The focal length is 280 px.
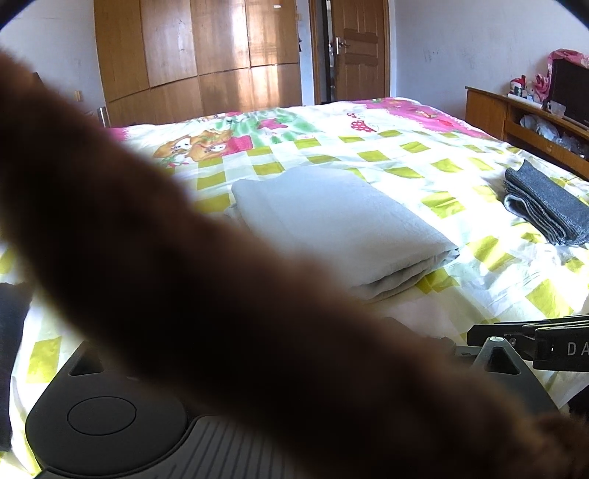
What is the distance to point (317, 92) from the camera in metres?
2.641

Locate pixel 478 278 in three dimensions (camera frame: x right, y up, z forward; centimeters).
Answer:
(20.5, -2.8, 25.8)

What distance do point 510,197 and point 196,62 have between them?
2.307 metres

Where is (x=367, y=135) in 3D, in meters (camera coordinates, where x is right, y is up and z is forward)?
(0.187, 0.310, 0.654)

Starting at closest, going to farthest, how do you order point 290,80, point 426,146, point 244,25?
point 426,146 → point 244,25 → point 290,80

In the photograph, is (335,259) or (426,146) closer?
(335,259)

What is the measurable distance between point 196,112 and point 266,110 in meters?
1.258

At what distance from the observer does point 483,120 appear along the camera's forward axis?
4.065 feet

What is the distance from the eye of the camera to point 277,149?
23.42 inches

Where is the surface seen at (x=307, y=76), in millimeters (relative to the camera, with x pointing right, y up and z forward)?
(122, 1860, 2448)

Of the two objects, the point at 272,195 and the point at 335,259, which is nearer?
the point at 335,259

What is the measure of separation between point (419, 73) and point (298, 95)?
4.575ft

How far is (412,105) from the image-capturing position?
1.124m

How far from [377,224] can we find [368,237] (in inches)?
1.24

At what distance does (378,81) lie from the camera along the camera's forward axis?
260.6 cm

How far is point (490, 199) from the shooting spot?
14.72 inches

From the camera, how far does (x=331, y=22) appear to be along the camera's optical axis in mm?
1966

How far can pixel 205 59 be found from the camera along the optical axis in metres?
1.729

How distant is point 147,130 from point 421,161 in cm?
108.2

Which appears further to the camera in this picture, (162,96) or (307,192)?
(162,96)

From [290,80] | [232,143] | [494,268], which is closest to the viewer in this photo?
[494,268]

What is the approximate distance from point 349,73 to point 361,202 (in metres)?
2.738

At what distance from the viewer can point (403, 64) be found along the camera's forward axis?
243.2 centimetres
